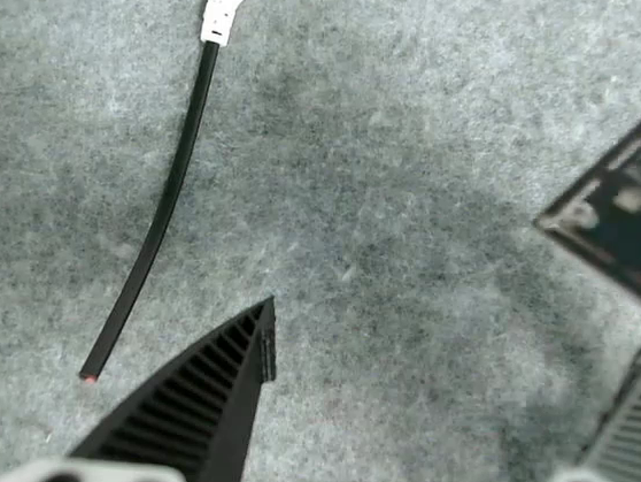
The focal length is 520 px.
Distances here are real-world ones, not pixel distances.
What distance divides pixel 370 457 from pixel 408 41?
0.494 feet

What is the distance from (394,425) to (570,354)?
0.07 metres

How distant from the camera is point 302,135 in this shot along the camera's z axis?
0.19 m

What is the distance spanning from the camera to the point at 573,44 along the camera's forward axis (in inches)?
7.67

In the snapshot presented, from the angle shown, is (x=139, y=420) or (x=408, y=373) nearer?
(x=139, y=420)

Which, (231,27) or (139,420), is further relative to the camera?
(231,27)

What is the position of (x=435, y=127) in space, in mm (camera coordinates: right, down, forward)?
(42, -42, 191)

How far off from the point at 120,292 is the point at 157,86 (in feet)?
0.25

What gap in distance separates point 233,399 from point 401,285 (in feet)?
0.33

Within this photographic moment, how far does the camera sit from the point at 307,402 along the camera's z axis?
0.18 metres

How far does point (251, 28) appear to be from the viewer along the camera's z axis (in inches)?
7.59

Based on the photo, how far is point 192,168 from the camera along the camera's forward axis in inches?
7.41

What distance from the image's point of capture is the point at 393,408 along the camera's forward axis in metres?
0.18

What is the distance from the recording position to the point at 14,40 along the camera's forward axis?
191 mm

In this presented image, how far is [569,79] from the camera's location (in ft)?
0.64

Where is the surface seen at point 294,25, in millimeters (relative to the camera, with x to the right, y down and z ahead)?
(-10, -80, 193)
